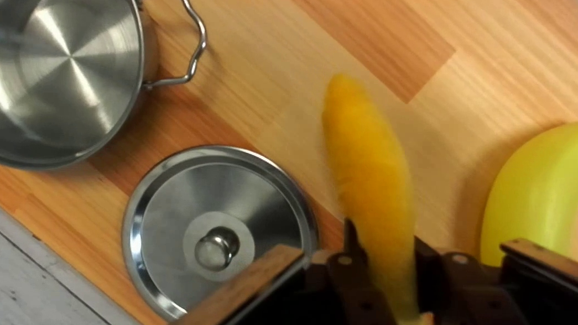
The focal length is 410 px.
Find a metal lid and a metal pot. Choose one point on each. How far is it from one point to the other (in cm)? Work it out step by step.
Metal lid: at (217, 205), depth ≈ 19.8 cm
Metal pot: at (55, 57), depth ≈ 18.6 cm
Difference across the image ≈ 9.9 cm
Depth difference = 19.8 − 18.6 = 1.2 cm
Distance = √(difference across the image² + depth difference²) = √(9.9² + 1.2²) = 10.0 cm
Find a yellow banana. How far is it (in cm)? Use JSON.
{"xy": [549, 169], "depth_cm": 15.7}
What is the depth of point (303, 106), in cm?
18.9
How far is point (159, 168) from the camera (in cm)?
19.6
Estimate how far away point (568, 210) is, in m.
0.16
